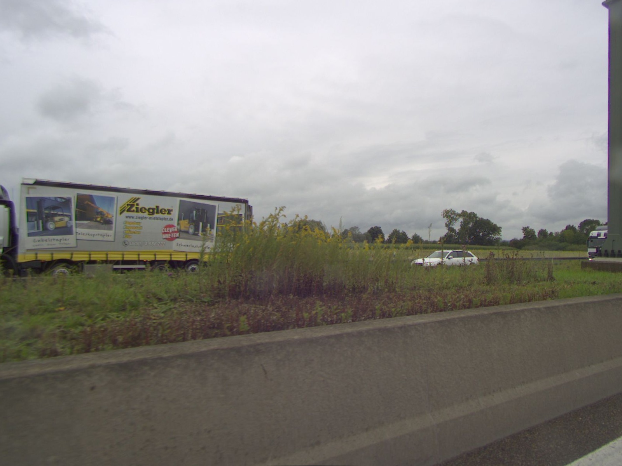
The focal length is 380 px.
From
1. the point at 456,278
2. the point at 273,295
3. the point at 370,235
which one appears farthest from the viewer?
the point at 456,278

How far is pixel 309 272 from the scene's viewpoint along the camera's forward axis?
4.17 meters

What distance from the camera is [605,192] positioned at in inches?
344

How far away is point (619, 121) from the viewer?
342 inches

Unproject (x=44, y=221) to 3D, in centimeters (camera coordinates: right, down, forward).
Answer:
(-1158, -49, 1682)

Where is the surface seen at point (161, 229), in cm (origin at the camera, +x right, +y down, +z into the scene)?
(-655, -15, 1692)

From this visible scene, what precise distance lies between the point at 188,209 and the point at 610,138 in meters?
15.3

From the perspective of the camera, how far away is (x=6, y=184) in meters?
14.3

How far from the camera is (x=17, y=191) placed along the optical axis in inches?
570

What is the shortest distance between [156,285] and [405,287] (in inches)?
114

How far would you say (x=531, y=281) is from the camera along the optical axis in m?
5.48

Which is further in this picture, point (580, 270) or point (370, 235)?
point (580, 270)

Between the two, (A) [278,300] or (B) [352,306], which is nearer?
(B) [352,306]

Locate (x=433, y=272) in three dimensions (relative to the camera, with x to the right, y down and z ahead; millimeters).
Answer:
(1964, 613, 6108)

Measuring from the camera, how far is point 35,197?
47.9 feet

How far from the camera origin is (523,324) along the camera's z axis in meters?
3.32

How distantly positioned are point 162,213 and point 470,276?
14494 mm

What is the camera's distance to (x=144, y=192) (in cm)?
1664

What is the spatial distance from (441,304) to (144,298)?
2578mm

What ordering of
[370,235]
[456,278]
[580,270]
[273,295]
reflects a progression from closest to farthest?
1. [273,295]
2. [370,235]
3. [456,278]
4. [580,270]

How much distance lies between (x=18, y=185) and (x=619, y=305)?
1793 cm

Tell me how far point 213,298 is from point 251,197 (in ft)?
52.0
